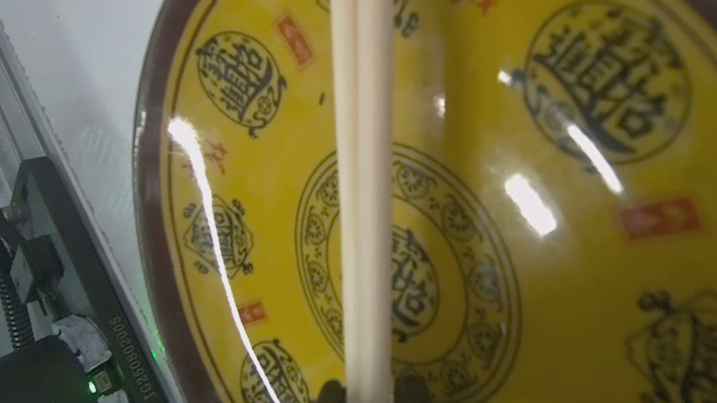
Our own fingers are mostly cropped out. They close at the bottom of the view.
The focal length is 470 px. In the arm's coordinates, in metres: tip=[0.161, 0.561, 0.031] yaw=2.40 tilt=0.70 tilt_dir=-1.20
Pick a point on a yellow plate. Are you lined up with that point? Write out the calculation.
Yellow plate: at (583, 315)
Spot straight below the gripper: (370, 374)
Offset right in the picture ≈ 0.039 m
Offset up in the picture ≈ 0.028 m
Picture right, in the arm's axes = (cos(yaw), sin(yaw)) = (cos(2.40), sin(2.40)) = (-0.737, 0.675)
Picture up, in the arm's axes = (-sin(yaw), cos(yaw)) = (-0.675, -0.737)
Move = offset right * picture right + offset up * picture up = 0.039 * (-0.737, 0.675) + 0.028 * (-0.675, -0.737) = (-0.048, 0.006) m
Goal = tip + move = (0.161, 0.561) + (-0.048, 0.006) = (0.113, 0.567) m
Distance to move = sqrt((-0.048)^2 + 0.006^2) = 0.048 m
Lined up (within 0.02 m)? 0.048 >= 0.02, so no
